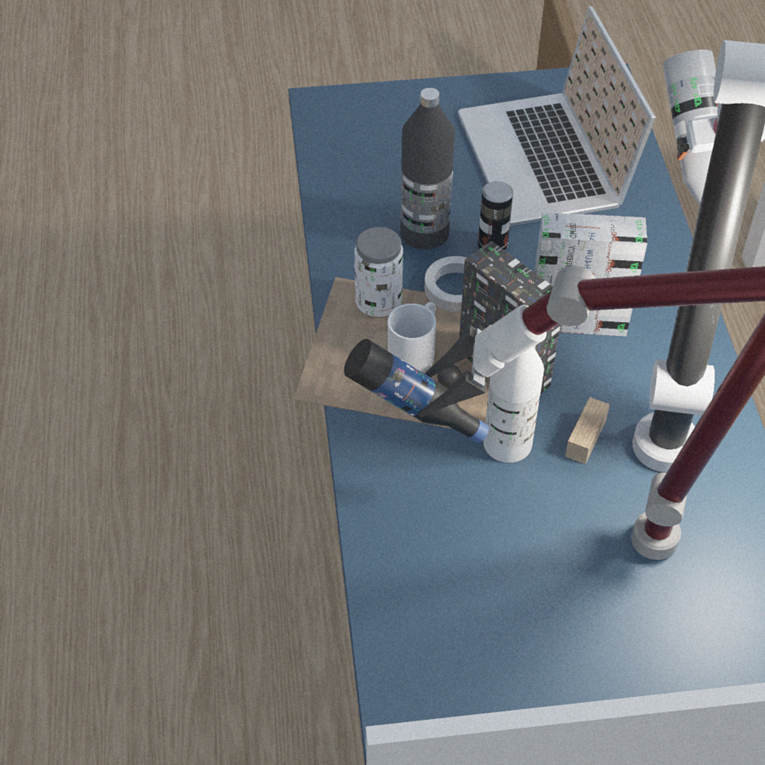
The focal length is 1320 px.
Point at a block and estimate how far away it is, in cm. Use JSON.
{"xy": [587, 431], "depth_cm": 203.2}
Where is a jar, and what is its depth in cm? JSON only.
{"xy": [378, 271], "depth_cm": 213.9}
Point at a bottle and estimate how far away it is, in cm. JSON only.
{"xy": [513, 408], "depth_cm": 193.6}
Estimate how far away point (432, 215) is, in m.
2.27
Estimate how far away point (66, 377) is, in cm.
322.6
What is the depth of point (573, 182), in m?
2.42
